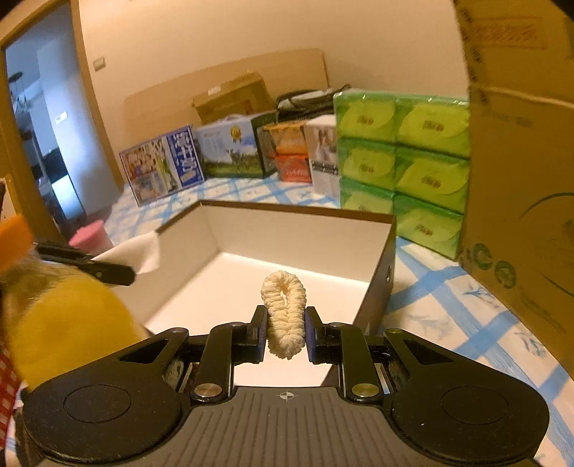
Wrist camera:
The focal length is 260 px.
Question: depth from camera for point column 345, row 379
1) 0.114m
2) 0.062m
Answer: 2

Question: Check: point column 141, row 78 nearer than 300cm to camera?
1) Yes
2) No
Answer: 1

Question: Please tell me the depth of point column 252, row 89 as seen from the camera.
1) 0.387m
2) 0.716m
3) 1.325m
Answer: 3

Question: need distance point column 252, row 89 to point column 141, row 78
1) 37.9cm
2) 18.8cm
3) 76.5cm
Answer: 3

